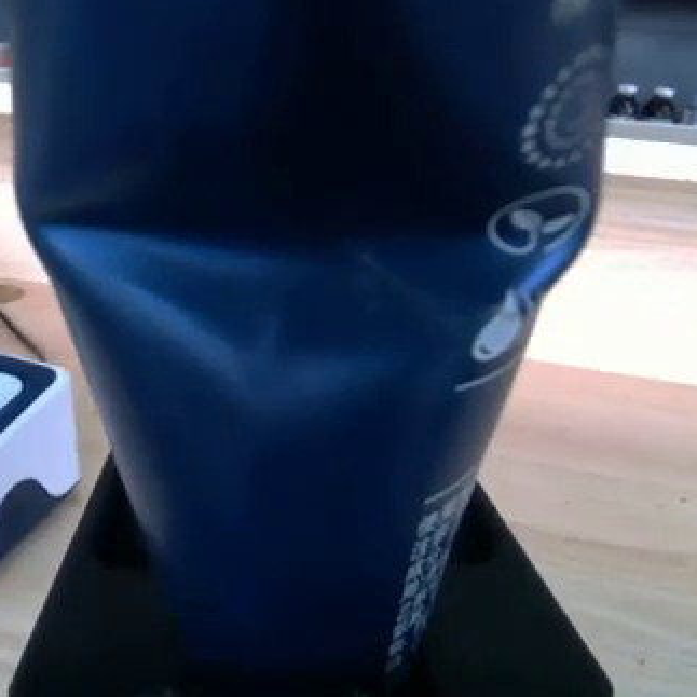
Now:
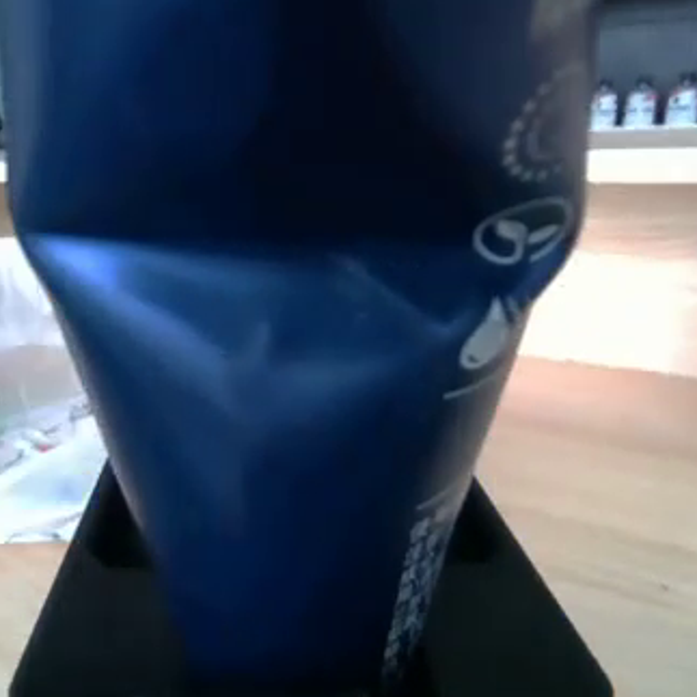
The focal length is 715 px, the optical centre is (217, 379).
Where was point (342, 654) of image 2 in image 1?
on the gripper
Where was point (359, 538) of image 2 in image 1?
on the gripper
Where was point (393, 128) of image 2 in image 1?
on the gripper
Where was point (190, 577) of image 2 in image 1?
on the gripper
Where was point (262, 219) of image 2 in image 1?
on the gripper
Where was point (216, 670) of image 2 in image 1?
on the gripper
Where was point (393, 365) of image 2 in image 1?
on the gripper
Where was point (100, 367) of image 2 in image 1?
on the gripper
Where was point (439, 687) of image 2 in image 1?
on the gripper
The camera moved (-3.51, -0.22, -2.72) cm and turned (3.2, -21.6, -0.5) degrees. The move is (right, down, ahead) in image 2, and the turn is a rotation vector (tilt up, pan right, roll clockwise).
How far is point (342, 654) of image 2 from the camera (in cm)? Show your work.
In image 1: it moves with the camera, so can't triangulate
Depth ≈ 6.7 cm
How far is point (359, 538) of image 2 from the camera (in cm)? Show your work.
In image 1: it moves with the camera, so can't triangulate
Depth ≈ 5.8 cm
